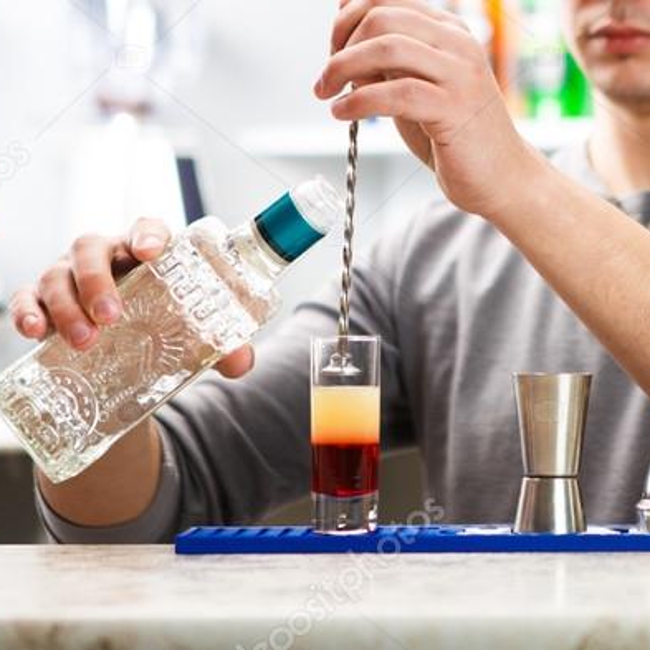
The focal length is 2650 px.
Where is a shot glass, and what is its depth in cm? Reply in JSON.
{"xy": [344, 434], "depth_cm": 145.5}
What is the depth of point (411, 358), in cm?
220.4
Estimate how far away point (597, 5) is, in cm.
203.3
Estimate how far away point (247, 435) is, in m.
2.03
